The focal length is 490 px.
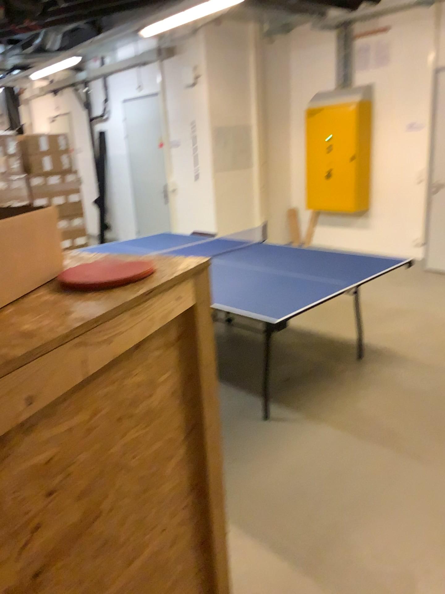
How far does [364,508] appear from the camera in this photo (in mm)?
2197

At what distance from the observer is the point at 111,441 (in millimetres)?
723

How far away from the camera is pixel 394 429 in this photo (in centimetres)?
275

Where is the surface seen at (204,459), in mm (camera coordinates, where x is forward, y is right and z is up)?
(1002, -36, -342)

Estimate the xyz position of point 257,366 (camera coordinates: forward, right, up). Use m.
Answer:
(3.64, 0.26, -0.56)

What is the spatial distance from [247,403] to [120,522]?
7.87 ft

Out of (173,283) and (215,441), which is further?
(215,441)

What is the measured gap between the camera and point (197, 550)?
1.01 meters

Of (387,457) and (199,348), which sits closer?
(199,348)

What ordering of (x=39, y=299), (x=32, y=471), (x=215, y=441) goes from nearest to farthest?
(x=32, y=471)
(x=39, y=299)
(x=215, y=441)

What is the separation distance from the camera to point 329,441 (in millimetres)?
2699

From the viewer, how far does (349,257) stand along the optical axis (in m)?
3.54

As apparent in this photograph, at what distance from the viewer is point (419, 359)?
11.5 ft

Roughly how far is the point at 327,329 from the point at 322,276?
118 cm

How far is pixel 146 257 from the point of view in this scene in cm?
87

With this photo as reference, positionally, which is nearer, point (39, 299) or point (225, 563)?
point (39, 299)

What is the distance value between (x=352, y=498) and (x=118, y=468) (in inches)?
71.7

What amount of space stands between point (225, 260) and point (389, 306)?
1906 millimetres

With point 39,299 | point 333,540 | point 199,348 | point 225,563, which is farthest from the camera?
point 333,540

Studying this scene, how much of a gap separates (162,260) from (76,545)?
448 mm

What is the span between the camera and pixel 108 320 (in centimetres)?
68

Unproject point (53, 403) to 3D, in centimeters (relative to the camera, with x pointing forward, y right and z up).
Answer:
(61, -21, -14)

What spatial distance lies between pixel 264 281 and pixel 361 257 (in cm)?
88
